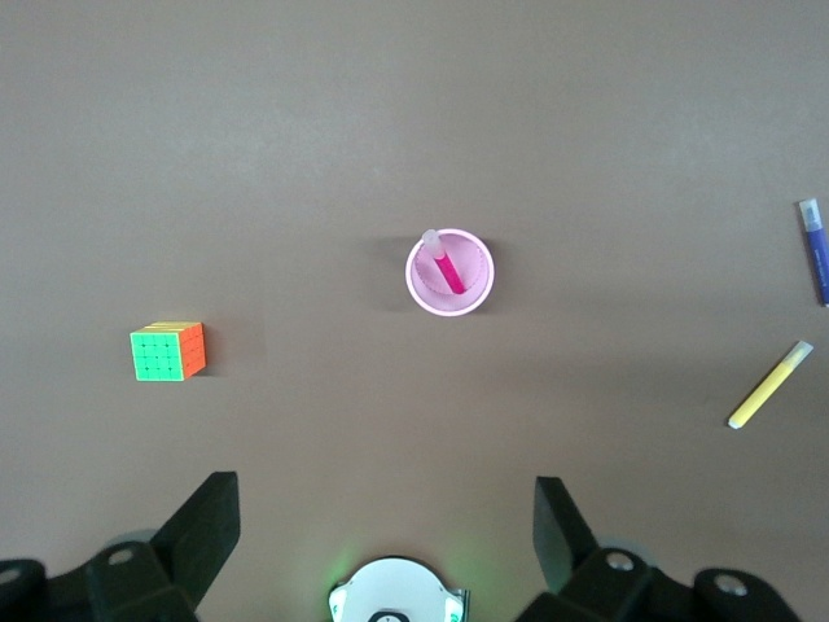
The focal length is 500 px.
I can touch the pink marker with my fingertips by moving 2.5 cm to the right, 10.5 cm up and 34.4 cm forward.
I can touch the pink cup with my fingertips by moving 5.5 cm to the right, 4.2 cm up and 39.1 cm forward.
